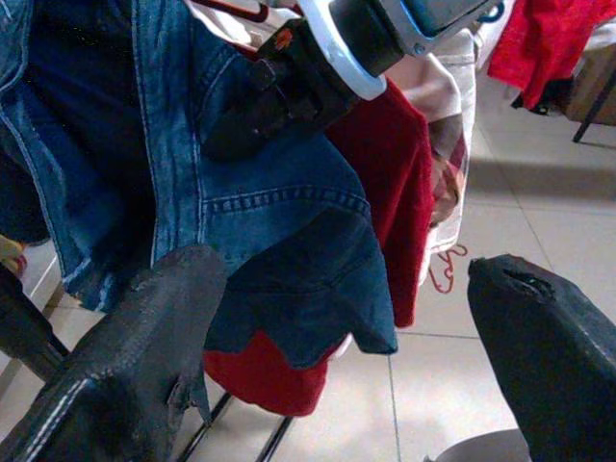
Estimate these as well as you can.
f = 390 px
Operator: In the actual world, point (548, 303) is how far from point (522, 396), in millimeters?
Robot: 22 millimeters
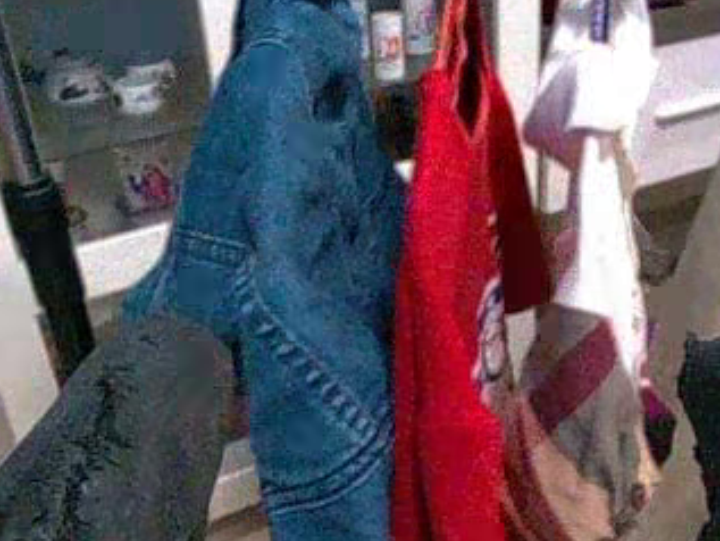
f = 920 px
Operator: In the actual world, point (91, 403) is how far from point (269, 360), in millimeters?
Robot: 272 millimeters
